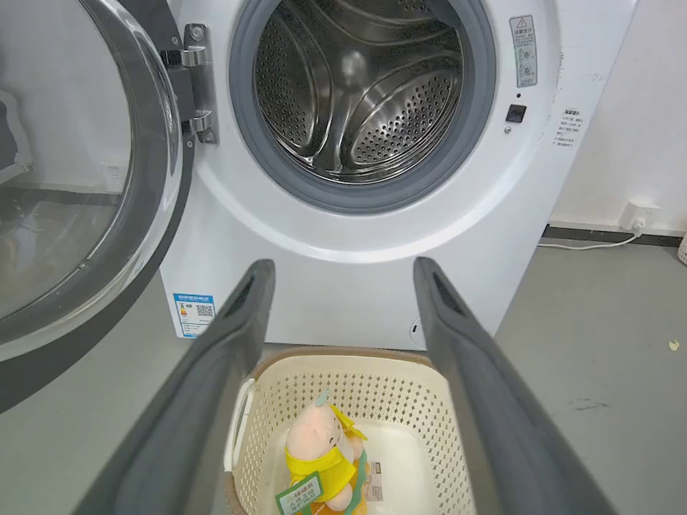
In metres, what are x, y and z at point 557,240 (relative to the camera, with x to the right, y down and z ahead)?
(0.716, -0.056, 1.144)

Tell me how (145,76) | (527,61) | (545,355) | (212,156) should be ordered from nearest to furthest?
(145,76) < (527,61) < (212,156) < (545,355)

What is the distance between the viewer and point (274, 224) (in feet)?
1.797

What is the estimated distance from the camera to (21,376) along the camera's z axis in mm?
316

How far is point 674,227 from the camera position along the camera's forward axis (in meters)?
1.138

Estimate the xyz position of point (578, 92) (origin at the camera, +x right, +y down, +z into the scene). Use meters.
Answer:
(0.294, -0.207, 0.415)

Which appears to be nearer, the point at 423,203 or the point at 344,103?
the point at 423,203

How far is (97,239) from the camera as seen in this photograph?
355 mm

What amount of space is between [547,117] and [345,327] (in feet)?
1.512

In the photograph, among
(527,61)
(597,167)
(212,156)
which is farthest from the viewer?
(597,167)

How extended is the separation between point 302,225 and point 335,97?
0.387 metres

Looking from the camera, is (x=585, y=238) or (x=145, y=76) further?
(x=585, y=238)

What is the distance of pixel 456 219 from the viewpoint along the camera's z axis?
53.6 centimetres

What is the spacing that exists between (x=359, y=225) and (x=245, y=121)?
0.725 feet

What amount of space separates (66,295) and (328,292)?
364mm

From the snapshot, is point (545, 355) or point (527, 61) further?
point (545, 355)

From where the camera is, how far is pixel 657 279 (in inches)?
39.79

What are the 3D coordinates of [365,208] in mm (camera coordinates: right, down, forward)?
(32, -75, 534)

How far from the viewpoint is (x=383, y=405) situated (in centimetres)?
56.7

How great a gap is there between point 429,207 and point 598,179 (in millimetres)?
858

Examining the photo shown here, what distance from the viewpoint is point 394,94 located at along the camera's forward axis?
0.752 metres

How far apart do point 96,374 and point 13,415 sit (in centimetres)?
12.6

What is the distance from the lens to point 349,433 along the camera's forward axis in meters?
0.470
